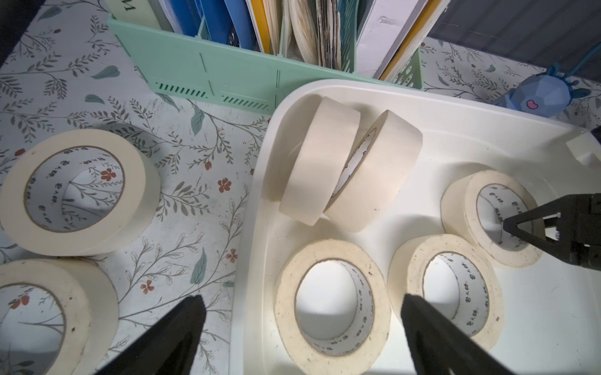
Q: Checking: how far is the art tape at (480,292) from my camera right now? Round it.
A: approx. 24 centimetres
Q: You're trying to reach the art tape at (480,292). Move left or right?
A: right
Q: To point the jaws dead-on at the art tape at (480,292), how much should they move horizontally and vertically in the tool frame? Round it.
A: 20 centimetres to the right, 12 centimetres down
